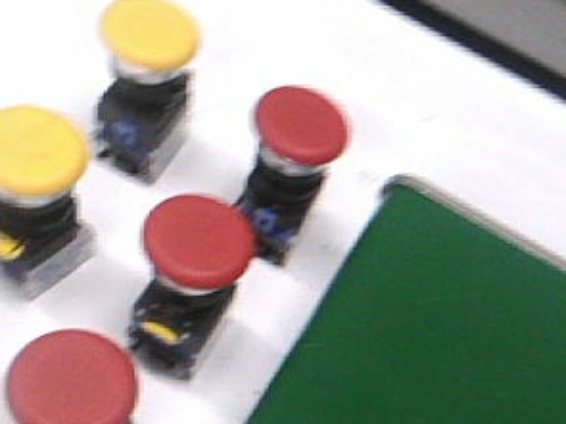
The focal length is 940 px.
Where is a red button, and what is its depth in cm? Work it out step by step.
Location: (70, 388)
Edge pixels: (6, 390), (137, 390)
Span in pixels = 137 - 6 = 131 px
Actual span ≈ 3.7 cm
Distance = focal length * actual span / span in pixels = 940 * 3.7 / 131 = 26.5 cm
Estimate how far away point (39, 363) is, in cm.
28.3
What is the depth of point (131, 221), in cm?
40.0
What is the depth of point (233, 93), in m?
0.45
